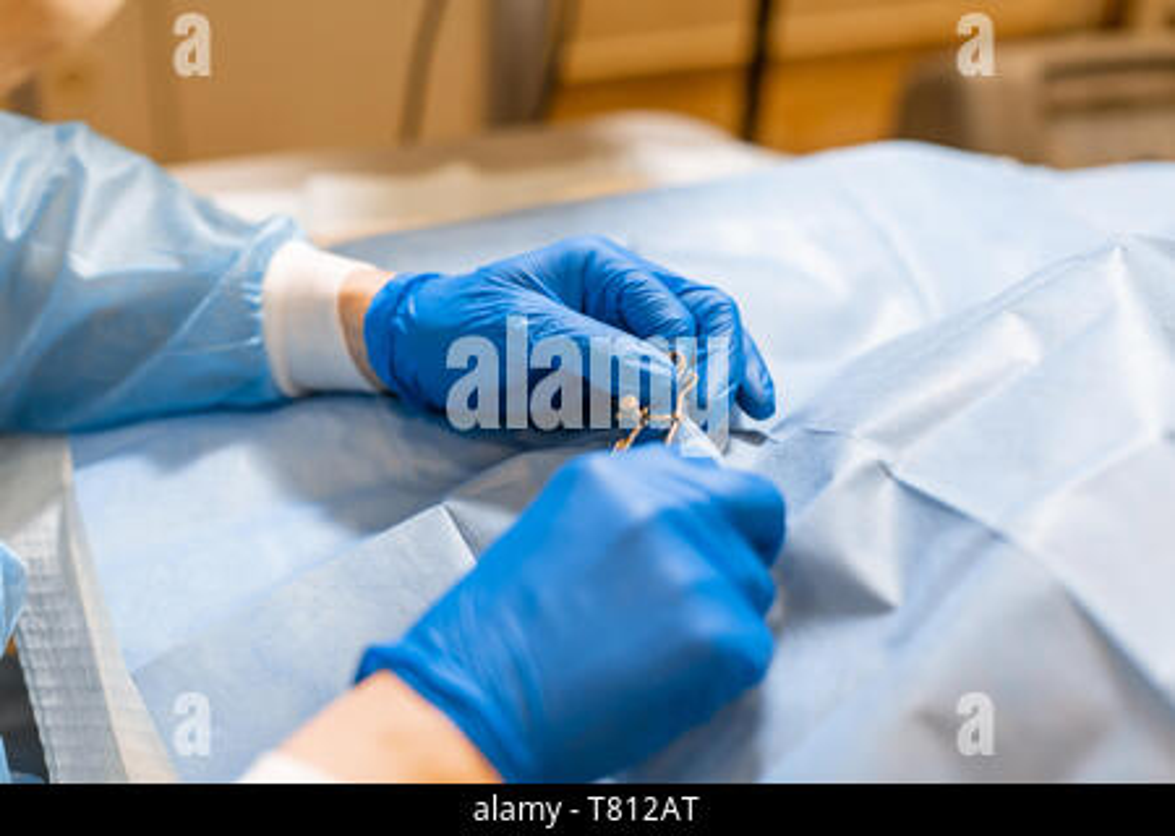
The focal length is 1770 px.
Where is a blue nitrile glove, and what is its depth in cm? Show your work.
Pixel: (601, 617)
Opposite edges: (450, 717), (779, 497)
Size in pixels = √((779 - 450)² + (717 - 497)²) = 396 px
Real size ≈ 12.5 cm
Depth = focal length · real size / size in pixels = 1770 · 12.5 / 396 = 55.9 cm
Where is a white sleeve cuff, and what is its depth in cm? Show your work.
Pixel: (309, 322)
Opposite edges: (296, 241), (319, 390)
Size in pixels = √((319 - 296)² + (390 - 241)²) = 151 px
Real size ≈ 6.5 cm
Depth = focal length · real size / size in pixels = 1770 · 6.5 / 151 = 76.2 cm
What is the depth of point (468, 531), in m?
0.66
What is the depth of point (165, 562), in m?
0.68
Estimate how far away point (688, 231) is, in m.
0.84
